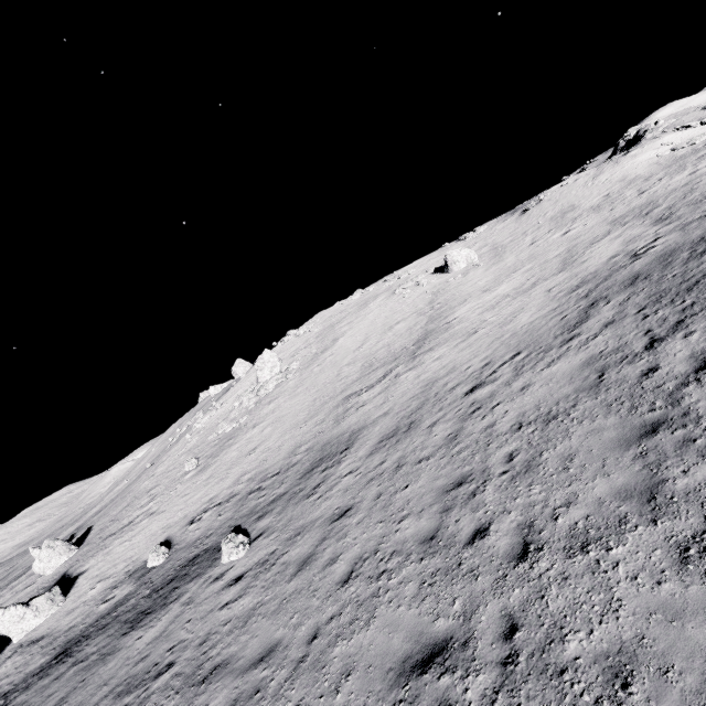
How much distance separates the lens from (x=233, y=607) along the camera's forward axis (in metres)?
9.91

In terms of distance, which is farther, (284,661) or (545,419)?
(545,419)

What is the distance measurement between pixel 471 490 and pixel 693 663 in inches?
188

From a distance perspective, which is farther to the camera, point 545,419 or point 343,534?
point 343,534

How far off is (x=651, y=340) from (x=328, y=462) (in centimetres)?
1233

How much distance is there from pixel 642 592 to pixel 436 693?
307 centimetres

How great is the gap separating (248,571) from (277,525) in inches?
78.4

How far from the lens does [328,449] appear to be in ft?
57.0

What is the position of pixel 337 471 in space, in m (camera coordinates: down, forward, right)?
(4.82, 14.35, -0.65)

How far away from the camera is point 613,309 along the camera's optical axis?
12883mm

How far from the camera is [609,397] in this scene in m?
8.52

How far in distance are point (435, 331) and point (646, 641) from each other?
21.7m

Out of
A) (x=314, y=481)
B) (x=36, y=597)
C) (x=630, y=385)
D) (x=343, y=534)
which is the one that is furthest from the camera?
(x=36, y=597)

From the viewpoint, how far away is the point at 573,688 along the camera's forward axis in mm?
4102

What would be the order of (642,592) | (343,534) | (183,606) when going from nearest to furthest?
(642,592) < (343,534) < (183,606)

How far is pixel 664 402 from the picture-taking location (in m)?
7.34

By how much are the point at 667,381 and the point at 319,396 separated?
70.0 feet

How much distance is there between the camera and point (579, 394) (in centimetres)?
938

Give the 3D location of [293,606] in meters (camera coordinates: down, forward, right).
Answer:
(6.03, 8.41, -1.41)

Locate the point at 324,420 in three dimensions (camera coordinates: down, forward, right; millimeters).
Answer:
(4186, 21781, -1736)

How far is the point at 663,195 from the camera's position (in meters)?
23.0

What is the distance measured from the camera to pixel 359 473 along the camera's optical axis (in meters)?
13.0

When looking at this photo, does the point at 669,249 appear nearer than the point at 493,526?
No
